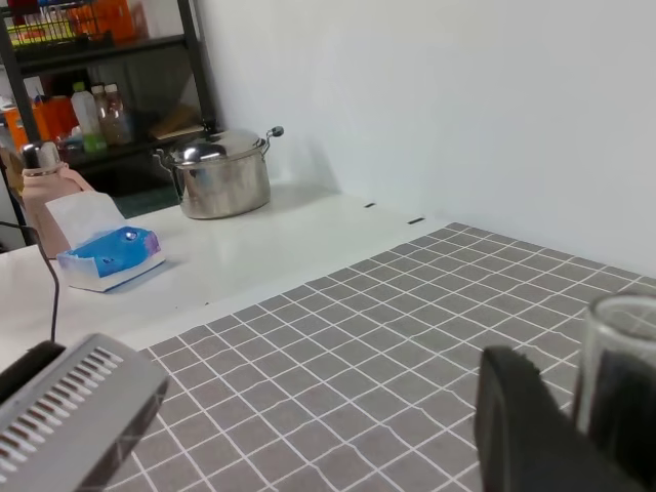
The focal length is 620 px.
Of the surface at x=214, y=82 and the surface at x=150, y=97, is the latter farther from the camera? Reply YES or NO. YES
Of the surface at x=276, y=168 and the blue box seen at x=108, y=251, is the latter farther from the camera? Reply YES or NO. NO
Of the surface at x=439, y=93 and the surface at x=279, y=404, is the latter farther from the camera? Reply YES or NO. NO
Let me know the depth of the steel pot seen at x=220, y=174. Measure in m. I'd say 1.34 metres.
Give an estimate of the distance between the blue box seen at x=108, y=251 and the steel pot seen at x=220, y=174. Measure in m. I get 0.36 metres.
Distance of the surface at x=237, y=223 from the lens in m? 1.28 metres.
